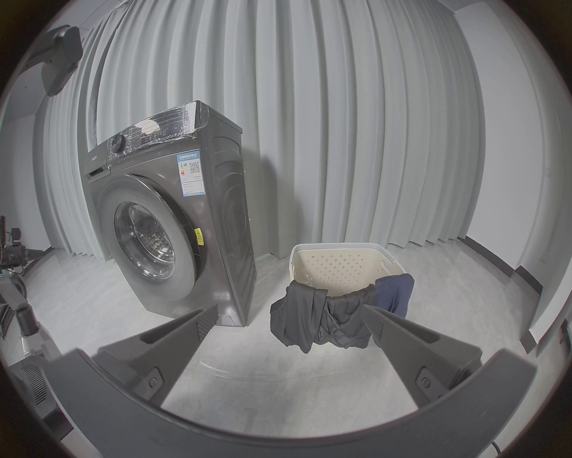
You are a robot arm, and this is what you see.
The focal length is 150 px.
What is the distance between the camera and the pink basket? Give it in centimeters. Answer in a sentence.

This photo doesn't show any pink basket.

What's the distance from my viewpoint to the basket? Give it in centimeters. Answer in a sentence.

The camera sees the basket at a depth of 63.8 cm.

Tell me the distance from the viewpoint to the spot at pixel (164, 162). Give it in centimeters. Answer in a sentence.

From the lens, the spot at pixel (164, 162) is about 32.1 cm away.

